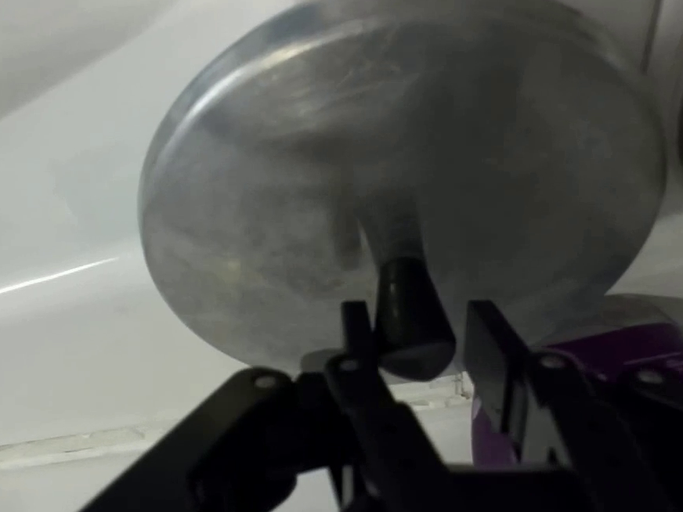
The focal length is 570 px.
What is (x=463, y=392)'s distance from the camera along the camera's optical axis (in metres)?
0.28

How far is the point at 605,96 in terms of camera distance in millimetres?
139

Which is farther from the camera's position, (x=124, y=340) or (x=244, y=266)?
(x=124, y=340)

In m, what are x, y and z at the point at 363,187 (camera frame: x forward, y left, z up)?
(0.152, -0.006, 0.018)

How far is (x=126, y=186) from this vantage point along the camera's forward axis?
18.3 centimetres

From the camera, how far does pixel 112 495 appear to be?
0.09m

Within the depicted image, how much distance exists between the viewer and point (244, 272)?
0.567ft

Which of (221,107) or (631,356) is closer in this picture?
(221,107)

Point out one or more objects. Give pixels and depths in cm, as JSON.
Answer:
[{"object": "lid", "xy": [253, 218], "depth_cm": 15.7}, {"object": "purple bottle", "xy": [617, 347], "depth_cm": 21.9}]

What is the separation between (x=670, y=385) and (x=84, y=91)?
0.523ft

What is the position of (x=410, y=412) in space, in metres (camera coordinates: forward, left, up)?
(0.102, -0.012, -0.028)

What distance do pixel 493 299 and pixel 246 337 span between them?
0.277 ft

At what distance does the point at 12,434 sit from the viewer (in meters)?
0.28

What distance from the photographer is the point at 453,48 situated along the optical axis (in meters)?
0.13

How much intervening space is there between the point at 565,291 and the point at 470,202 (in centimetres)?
5.8

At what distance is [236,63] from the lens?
0.423 feet

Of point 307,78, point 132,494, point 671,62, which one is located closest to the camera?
point 132,494
